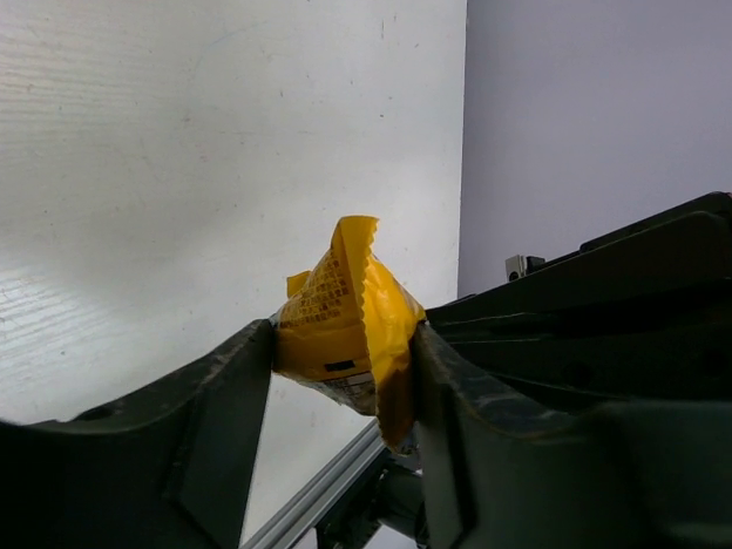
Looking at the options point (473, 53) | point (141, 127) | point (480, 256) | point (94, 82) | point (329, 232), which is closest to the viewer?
point (94, 82)

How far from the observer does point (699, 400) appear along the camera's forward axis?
0.12 metres

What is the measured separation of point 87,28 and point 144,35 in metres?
0.03

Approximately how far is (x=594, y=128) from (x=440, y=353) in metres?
0.53

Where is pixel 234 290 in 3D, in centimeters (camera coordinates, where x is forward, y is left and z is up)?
(29.2, 8.4, -1.0)

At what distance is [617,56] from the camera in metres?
0.51

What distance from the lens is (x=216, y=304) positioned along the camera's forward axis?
28.1 centimetres

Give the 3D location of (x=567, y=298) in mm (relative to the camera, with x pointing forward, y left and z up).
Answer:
(147, -64, -8)

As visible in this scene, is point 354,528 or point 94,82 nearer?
point 94,82

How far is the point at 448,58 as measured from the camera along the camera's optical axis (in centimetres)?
50.5

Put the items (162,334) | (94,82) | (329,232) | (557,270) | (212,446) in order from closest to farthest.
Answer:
1. (212,446)
2. (557,270)
3. (94,82)
4. (162,334)
5. (329,232)

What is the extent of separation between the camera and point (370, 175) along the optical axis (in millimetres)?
407

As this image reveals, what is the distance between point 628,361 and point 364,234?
0.09 metres

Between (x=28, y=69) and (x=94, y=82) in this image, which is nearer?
(x=28, y=69)

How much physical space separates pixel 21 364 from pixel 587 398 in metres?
0.22

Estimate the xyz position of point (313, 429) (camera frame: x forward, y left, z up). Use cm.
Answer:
(38.9, 4.4, -13.2)

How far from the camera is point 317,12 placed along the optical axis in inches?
12.52

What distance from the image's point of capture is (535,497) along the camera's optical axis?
0.05 metres

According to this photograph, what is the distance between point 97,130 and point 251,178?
0.319ft

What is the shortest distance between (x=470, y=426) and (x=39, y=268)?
203mm

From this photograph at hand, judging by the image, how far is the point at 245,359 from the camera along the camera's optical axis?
0.370ft

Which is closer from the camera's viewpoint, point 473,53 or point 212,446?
point 212,446

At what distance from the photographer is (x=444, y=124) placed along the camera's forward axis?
1.705ft
